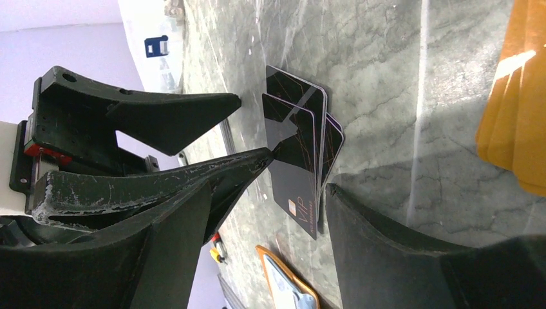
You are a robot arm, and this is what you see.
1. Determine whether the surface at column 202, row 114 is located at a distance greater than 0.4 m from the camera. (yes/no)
No.
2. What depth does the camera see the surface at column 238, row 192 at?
Roughly 0.190 m from the viewpoint.
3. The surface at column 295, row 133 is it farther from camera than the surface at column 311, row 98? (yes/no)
Yes.
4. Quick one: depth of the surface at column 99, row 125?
0.187 m, roughly.
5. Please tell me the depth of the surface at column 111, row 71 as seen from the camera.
0.688 m, roughly.
